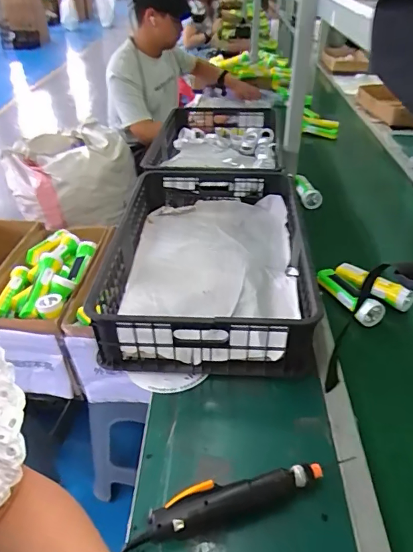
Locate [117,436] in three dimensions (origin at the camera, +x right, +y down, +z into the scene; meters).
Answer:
(-0.290, 0.522, 1.414)

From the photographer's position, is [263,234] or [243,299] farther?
[263,234]

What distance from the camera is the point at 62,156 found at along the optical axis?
1493mm

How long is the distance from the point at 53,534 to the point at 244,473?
1.221ft

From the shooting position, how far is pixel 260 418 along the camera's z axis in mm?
729

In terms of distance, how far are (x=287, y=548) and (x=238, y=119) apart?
4.326 ft

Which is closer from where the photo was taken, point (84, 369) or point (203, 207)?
point (84, 369)

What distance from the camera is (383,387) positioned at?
3.258 ft

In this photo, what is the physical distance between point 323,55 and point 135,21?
1.12 metres

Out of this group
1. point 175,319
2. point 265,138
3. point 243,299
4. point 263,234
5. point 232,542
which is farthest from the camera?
point 265,138

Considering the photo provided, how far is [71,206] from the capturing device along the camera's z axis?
1.47m

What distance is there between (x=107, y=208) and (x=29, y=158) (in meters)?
0.34

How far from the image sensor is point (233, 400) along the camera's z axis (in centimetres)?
75.3

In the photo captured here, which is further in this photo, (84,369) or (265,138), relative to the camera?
(265,138)

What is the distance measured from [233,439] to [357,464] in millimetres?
188

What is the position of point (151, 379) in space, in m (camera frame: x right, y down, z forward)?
(-0.099, 0.186, 0.775)

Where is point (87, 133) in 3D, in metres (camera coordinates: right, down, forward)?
(-0.428, -0.513, 1.559)

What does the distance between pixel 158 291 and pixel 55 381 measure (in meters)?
0.32

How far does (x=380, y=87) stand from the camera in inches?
70.55

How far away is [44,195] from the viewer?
147.4 cm

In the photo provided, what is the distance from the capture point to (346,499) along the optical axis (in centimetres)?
60.7

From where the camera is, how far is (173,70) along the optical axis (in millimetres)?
1850

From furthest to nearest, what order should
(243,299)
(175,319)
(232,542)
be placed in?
(243,299) > (175,319) > (232,542)
